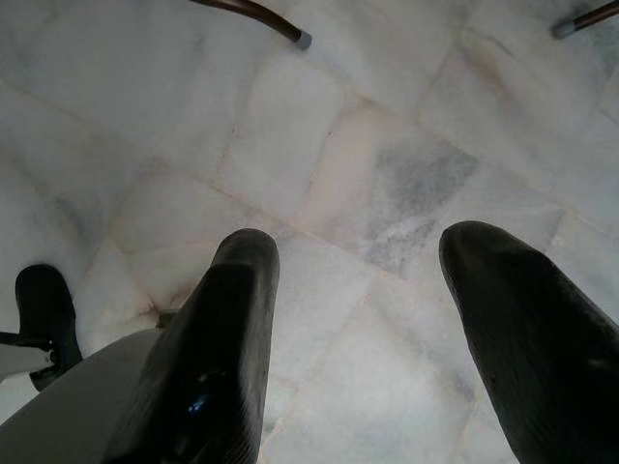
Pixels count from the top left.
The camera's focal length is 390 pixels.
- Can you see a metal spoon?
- No.
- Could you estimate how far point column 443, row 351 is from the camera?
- Estimated at 653 millimeters.
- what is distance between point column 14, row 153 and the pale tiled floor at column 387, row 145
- Best guess: 590 millimeters.
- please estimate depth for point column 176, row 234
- Close to 615 millimeters.
